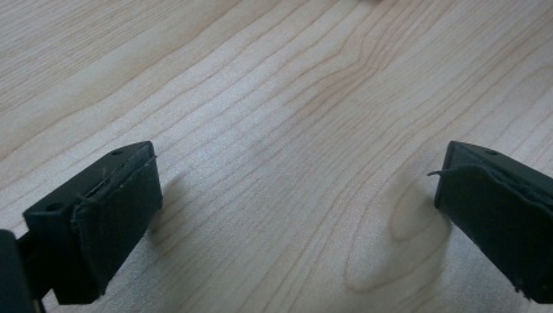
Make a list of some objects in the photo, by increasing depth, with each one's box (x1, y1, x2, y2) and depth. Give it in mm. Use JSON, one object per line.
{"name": "dark object", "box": [0, 142, 162, 312], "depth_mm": 62}
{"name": "dark object", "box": [433, 142, 553, 303], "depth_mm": 69}

